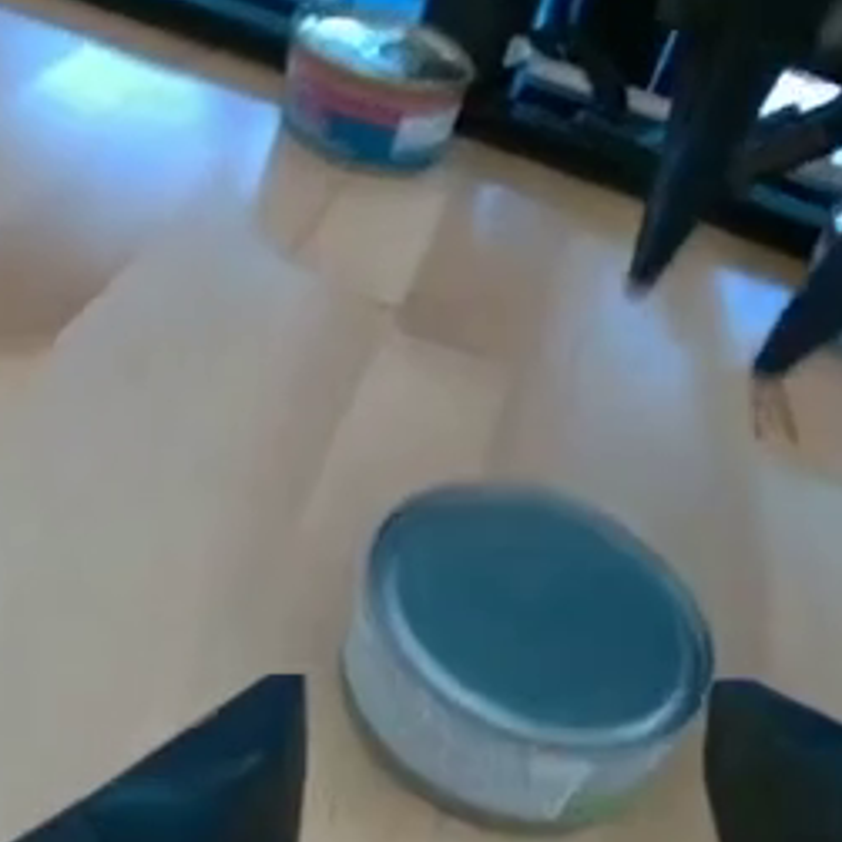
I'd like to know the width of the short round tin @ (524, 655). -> 7.8 centimeters
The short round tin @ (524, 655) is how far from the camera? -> 24.4 centimeters
